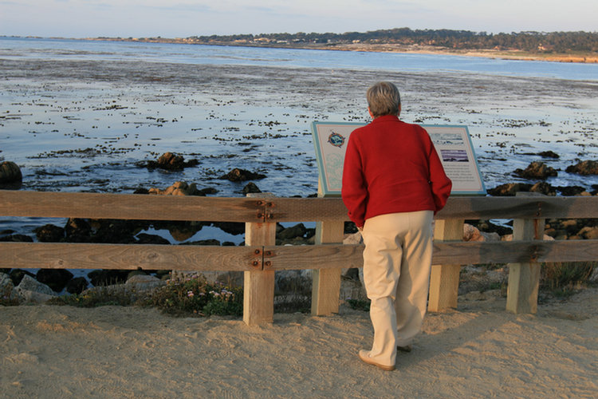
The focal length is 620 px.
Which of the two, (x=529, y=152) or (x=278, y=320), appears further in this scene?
(x=529, y=152)

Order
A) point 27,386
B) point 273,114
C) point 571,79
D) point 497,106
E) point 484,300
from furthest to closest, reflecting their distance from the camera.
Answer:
point 571,79 > point 497,106 > point 273,114 > point 484,300 > point 27,386

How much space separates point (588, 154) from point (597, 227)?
422 inches

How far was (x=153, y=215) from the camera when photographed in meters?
4.94

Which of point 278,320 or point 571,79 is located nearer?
point 278,320

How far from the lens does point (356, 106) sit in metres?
31.2

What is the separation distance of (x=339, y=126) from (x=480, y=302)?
286cm

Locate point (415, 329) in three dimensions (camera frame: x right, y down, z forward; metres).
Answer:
(0.88, 0.99, 4.68)

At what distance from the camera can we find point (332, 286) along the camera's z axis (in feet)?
18.2

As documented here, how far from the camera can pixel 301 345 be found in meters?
4.91

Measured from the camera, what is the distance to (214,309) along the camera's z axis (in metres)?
5.86

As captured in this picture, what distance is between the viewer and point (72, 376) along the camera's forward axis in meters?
4.16

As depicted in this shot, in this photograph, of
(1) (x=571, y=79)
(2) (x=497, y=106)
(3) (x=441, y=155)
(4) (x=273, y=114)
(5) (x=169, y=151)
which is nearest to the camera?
(3) (x=441, y=155)

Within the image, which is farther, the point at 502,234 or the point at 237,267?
the point at 502,234

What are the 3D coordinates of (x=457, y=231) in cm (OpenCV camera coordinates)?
(148, 30, 575)

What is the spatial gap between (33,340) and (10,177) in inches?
476

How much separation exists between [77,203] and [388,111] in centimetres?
249

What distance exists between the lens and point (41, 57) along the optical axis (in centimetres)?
7106

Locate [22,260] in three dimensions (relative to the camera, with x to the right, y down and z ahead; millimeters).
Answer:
(-2151, 475, 4797)

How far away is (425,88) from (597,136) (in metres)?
19.7

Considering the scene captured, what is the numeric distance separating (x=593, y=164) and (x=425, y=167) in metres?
17.5

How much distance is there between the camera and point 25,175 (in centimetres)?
1614

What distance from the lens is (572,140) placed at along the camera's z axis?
2506cm
